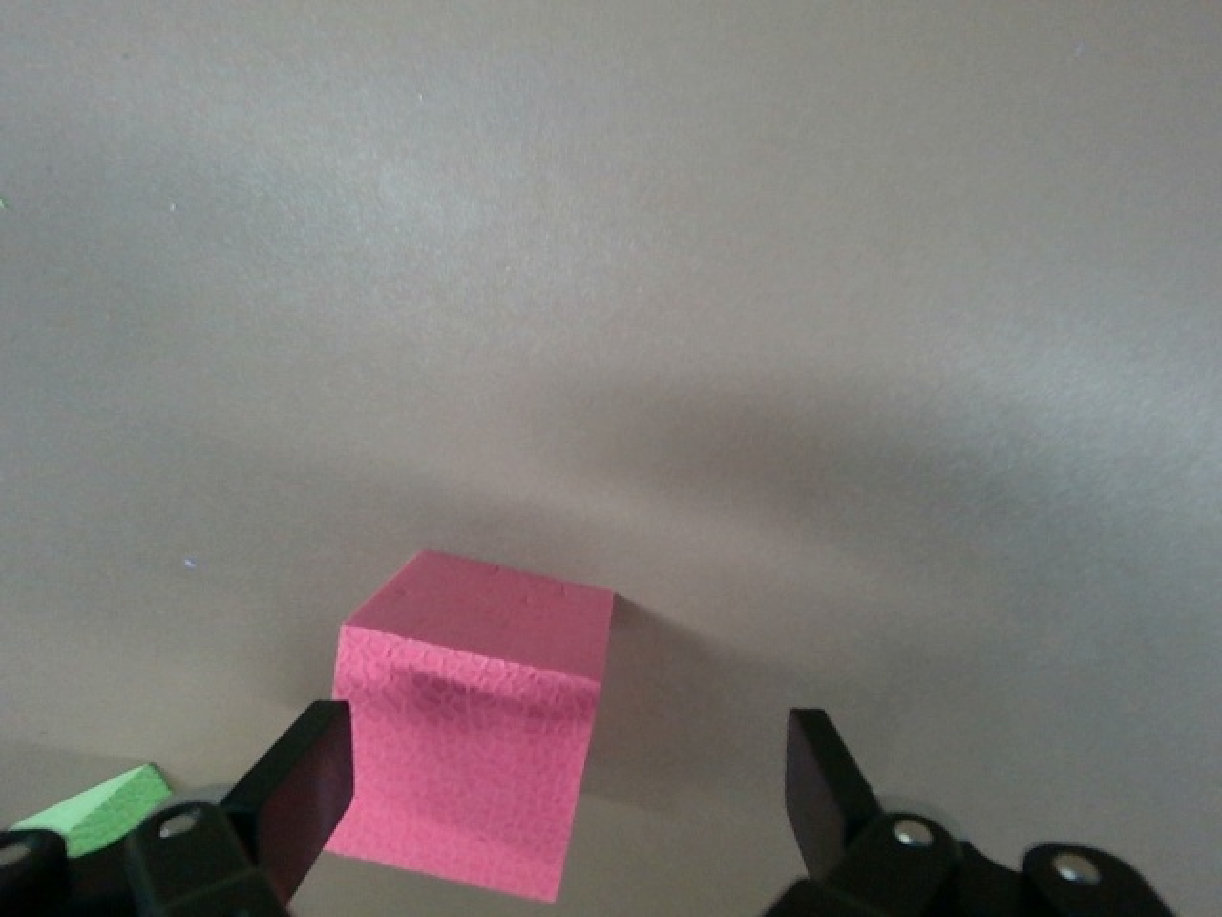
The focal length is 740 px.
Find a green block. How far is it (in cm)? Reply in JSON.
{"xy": [90, 820], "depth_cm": 21.8}
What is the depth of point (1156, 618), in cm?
21.4
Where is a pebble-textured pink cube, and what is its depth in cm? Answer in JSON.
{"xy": [468, 667], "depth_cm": 16.6}
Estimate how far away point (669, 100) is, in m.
0.196
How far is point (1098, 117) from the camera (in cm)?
19.1
